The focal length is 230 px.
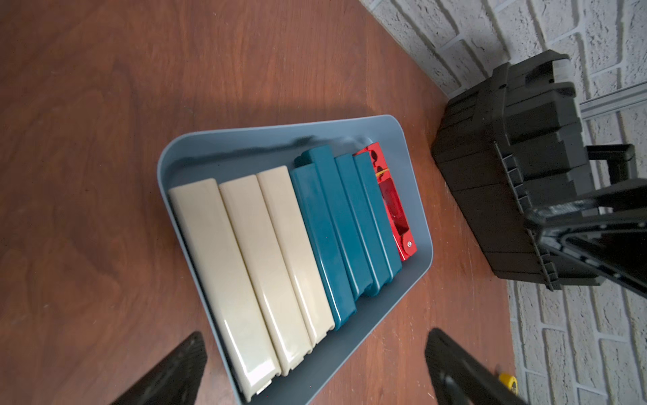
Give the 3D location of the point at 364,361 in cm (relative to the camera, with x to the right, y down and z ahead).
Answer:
(5.0, 16.5, 25.5)

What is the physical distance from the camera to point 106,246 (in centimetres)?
13.5

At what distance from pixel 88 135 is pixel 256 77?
0.437ft

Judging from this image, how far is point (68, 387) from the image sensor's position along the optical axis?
11.9 cm

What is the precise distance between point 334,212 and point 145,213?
0.459ft

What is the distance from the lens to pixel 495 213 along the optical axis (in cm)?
43.0

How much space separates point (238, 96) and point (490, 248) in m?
0.575

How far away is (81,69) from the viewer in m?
0.139

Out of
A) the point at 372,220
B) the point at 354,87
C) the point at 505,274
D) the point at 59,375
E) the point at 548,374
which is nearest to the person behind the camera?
the point at 59,375

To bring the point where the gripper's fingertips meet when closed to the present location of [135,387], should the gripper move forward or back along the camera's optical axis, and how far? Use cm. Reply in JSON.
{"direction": "back", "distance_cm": 3.1}

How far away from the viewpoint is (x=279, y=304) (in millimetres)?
163

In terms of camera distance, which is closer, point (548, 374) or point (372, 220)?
point (372, 220)

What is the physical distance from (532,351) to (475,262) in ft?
1.156

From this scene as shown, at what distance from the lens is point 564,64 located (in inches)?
13.34

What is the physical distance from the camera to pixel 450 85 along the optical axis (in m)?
0.541

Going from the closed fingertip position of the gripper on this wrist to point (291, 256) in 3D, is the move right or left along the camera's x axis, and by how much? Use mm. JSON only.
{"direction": "left", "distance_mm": 22}

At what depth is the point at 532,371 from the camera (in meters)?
0.605

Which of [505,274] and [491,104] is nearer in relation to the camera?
[491,104]

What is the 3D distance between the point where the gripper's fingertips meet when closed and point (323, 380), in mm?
106

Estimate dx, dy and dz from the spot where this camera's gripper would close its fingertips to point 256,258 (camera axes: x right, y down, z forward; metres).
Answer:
(-0.044, -0.016, 0.061)

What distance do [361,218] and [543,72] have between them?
0.406 meters

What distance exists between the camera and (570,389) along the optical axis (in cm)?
55.1

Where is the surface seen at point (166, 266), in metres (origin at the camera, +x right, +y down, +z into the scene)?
(-0.103, 0.038, 0.152)

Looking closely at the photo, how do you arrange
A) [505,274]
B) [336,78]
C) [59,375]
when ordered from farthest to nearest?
[505,274]
[336,78]
[59,375]

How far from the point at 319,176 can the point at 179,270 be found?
0.125m

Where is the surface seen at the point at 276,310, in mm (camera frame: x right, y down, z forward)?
(-31, 70, 162)

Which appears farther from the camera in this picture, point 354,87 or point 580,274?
point 580,274
